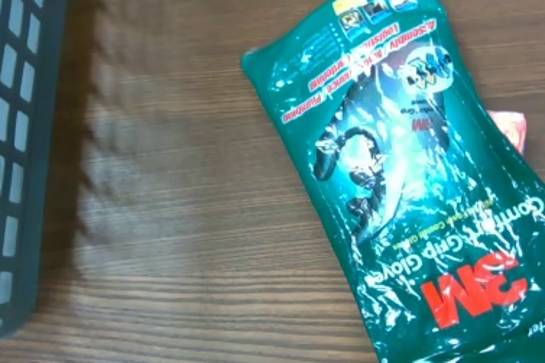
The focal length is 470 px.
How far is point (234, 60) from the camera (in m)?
0.363
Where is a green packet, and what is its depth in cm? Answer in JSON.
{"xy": [427, 208], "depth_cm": 28.9}
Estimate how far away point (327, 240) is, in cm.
33.3
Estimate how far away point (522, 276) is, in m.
0.264
